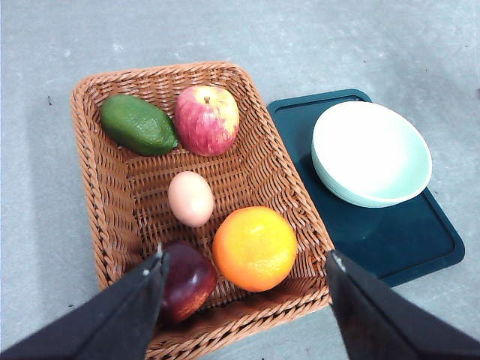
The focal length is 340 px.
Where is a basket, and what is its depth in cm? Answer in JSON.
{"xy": [94, 172], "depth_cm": 31.1}
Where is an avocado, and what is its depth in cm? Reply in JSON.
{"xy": [139, 124], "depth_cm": 34.9}
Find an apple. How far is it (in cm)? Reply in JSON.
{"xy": [208, 119], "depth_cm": 34.6}
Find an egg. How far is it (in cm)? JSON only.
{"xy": [191, 198], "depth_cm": 32.8}
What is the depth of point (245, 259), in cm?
28.9
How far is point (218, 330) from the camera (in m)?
0.26
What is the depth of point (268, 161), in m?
0.37
